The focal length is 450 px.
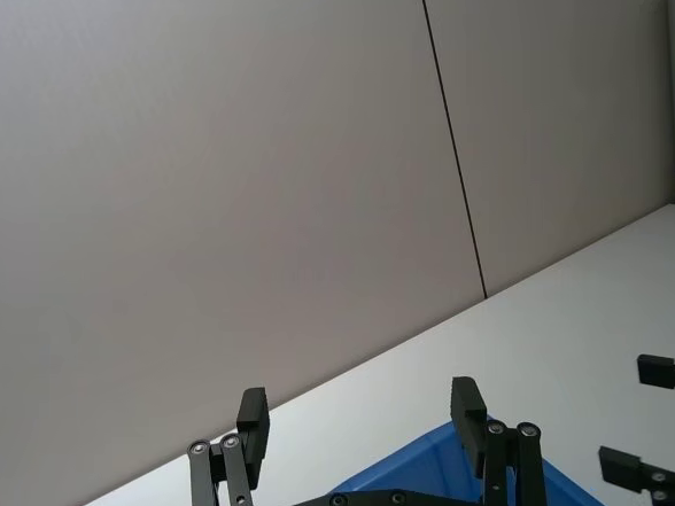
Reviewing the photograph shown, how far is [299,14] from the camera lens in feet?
1.611

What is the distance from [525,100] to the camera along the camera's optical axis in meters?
0.628

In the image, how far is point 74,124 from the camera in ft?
1.395

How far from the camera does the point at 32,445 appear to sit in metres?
0.461

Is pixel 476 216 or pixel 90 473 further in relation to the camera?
pixel 476 216

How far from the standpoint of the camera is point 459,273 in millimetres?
649

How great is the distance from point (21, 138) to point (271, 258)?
27.0 centimetres

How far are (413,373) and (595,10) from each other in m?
0.572

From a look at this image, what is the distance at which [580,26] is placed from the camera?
25.02 inches

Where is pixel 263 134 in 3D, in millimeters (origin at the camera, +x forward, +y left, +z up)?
(500, 82, 131)

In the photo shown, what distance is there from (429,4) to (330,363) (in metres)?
0.468

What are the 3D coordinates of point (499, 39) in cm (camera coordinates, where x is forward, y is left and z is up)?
(59.3, -21.5, 28.3)

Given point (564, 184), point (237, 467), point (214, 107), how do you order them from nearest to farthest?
point (237, 467) → point (214, 107) → point (564, 184)

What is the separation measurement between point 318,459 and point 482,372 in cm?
20.6

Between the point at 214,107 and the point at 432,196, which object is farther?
the point at 432,196

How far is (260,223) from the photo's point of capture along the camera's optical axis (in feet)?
1.691

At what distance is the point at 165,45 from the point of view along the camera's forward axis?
1.461 feet

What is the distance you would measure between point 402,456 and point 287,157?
0.331 m

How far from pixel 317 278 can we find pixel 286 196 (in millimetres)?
108

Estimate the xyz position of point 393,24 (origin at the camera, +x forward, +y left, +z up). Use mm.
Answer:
(536, -67, 274)

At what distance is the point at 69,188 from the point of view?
432 millimetres

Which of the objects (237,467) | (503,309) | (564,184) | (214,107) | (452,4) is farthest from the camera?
(564,184)

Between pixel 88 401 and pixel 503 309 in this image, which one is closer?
pixel 88 401
